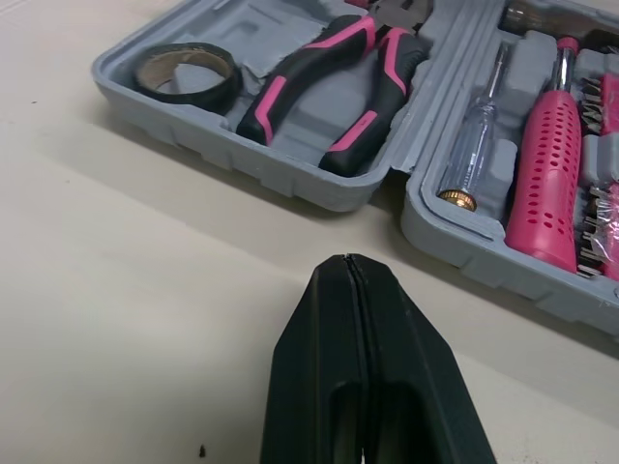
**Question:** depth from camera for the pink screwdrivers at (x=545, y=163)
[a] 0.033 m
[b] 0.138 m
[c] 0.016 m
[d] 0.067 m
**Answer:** b

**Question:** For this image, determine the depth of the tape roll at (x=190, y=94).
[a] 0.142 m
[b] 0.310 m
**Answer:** a

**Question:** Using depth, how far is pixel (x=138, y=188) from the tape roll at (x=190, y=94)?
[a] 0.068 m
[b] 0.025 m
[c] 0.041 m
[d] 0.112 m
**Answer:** c

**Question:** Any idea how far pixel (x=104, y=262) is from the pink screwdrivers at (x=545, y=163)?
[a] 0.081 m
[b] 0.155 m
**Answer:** b

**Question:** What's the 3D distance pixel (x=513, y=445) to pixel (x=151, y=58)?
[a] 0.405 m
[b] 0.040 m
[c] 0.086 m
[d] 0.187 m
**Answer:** d

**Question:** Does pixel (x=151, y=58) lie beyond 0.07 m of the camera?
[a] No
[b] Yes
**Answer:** b

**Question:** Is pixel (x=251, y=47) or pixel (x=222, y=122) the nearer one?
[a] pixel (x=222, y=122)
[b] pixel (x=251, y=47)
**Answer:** a

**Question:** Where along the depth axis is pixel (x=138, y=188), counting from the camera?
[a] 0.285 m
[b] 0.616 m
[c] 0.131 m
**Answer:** c

